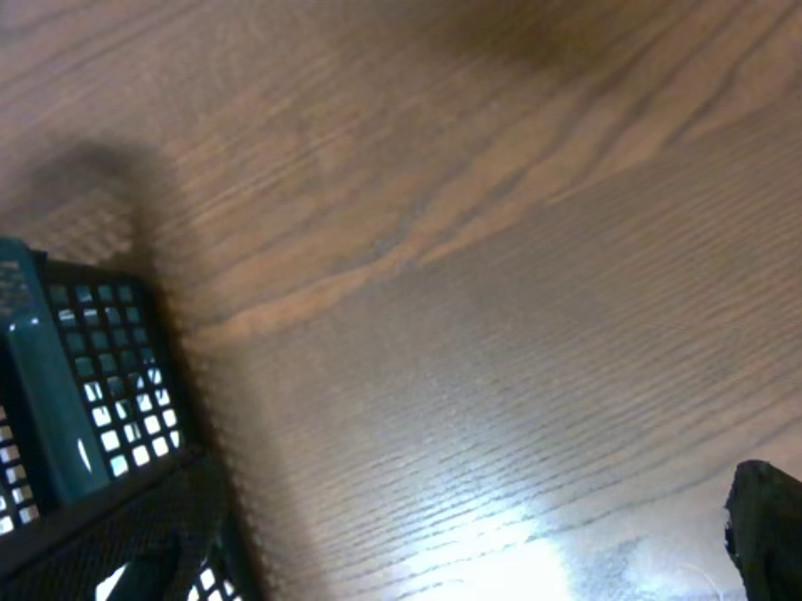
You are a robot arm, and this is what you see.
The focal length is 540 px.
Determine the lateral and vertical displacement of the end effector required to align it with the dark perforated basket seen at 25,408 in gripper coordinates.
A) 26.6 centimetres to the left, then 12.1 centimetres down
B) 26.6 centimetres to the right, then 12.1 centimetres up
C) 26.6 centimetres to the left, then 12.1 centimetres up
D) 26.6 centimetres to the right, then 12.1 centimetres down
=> A) 26.6 centimetres to the left, then 12.1 centimetres down
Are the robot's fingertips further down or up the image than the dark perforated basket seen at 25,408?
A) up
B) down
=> B) down
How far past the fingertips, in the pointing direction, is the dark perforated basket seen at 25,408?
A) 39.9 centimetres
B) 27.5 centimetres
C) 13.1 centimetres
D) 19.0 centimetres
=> D) 19.0 centimetres
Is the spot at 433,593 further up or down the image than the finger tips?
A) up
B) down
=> B) down
